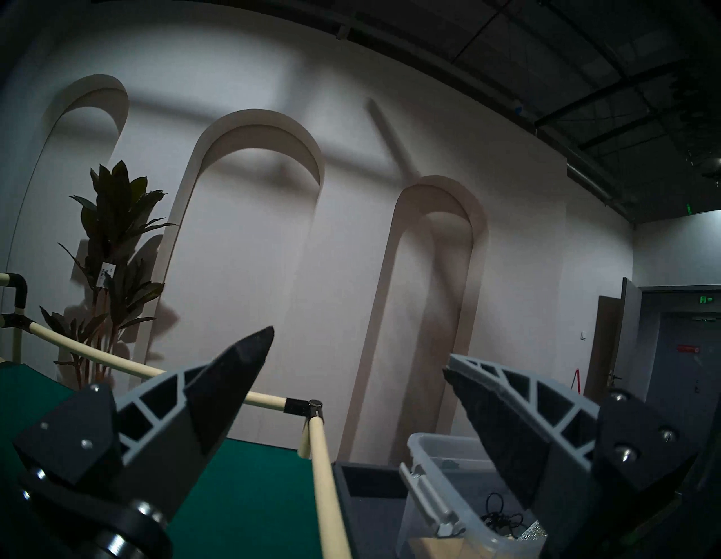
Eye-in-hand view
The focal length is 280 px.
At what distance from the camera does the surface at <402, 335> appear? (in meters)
2.12 m.

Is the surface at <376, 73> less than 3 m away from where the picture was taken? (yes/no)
Yes.

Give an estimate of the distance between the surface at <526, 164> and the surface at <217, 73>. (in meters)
2.69 m.

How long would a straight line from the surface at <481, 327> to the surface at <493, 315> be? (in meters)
0.16 m.

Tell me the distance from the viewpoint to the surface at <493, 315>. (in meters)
2.17 m.

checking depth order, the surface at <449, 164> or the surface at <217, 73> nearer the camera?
The surface at <217, 73>.

